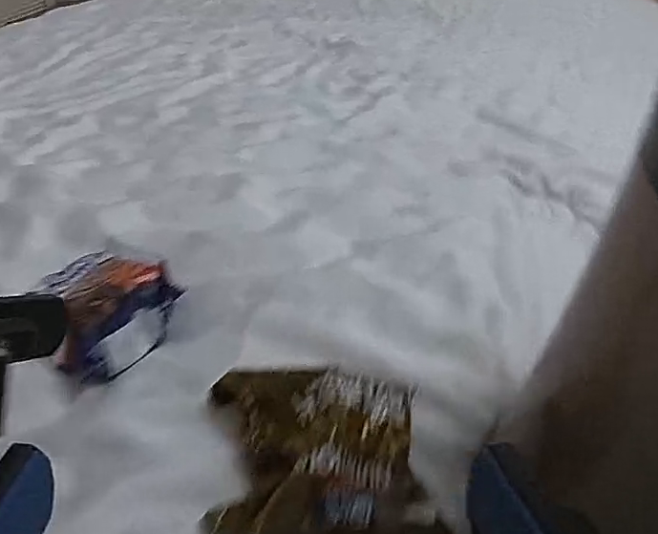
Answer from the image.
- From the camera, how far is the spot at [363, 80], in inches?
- The spot at [363, 80] has a depth from the camera of 24.3 in.
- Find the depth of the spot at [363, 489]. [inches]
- The spot at [363, 489] lies at roughly 7.2 in from the camera.
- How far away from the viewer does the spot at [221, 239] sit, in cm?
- The camera is separated from the spot at [221, 239] by 31.8 cm.
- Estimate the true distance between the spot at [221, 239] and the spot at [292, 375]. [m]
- The distance from the spot at [221, 239] to the spot at [292, 375] is 0.128 m.
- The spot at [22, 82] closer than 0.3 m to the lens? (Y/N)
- N
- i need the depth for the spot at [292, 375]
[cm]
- Measured from the camera, the spot at [292, 375] is 21.1 cm away.
